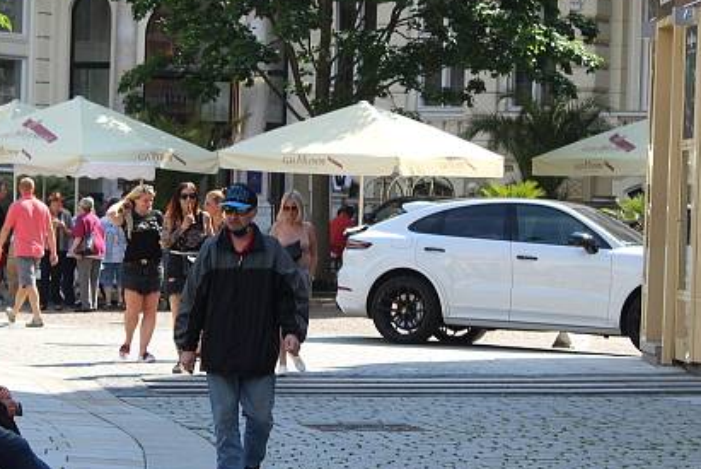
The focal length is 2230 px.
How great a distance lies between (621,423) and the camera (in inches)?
624

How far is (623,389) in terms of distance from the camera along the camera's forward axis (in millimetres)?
18654

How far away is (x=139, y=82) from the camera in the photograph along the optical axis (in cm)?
3628

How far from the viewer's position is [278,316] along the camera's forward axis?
11375 millimetres

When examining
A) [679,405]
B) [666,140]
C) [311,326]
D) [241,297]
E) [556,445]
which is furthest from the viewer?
[311,326]

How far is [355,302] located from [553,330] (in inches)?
86.9

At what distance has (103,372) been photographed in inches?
752

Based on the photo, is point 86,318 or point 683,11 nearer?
point 683,11

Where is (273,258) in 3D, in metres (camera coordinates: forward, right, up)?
(11.33, -0.39, -0.12)

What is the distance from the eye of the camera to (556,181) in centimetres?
4202

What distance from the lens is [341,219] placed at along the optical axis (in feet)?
113

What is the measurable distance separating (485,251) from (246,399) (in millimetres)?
11740

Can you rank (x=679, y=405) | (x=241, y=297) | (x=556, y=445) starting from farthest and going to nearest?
(x=679, y=405)
(x=556, y=445)
(x=241, y=297)

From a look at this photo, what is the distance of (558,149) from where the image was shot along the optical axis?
3699 cm

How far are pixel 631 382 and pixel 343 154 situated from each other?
9.95m

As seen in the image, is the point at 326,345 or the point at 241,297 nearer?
the point at 241,297

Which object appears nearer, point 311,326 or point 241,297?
point 241,297

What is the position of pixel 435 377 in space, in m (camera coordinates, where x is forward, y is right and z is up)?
(19.02, 0.73, -1.22)

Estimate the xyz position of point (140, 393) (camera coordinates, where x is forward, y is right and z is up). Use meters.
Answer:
(17.45, -1.65, -1.25)

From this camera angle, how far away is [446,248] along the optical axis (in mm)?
23075

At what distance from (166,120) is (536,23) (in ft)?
25.7

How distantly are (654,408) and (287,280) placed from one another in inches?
254

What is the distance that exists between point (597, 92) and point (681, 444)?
32.0 m
